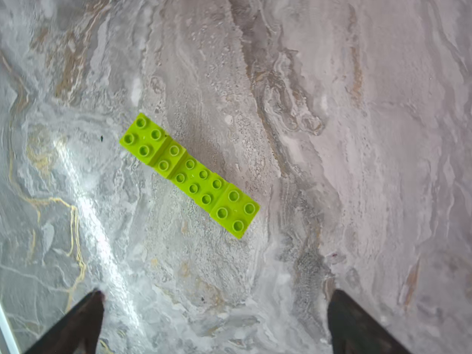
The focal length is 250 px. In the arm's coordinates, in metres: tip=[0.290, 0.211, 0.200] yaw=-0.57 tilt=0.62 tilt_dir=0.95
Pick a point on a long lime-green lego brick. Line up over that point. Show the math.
Long lime-green lego brick: pixel (229, 207)
Where the gripper would land: (205, 237)
Gap right in the picture ≈ 0.018 m
Gap up in the picture ≈ 0.033 m
Picture right, in the arm's axes = (cos(yaw), sin(yaw)) = (cos(-0.57), sin(-0.57)) = (0.842, -0.540)
Picture up, in the arm's axes = (-sin(yaw), cos(yaw)) = (0.540, 0.842)
Move = gap right × picture right + gap up × picture up = 0.018 × (0.842, -0.540) + 0.033 × (0.540, 0.842) = (0.033, 0.018) m
New position = tip + move = (0.290, 0.211) + (0.033, 0.018) = (0.323, 0.229) m
Length of the move = √(0.033² + 0.018²) = 0.038 m
Lined up before the move (within 0.02 m)? 0.038 ≥ 0.02, so no
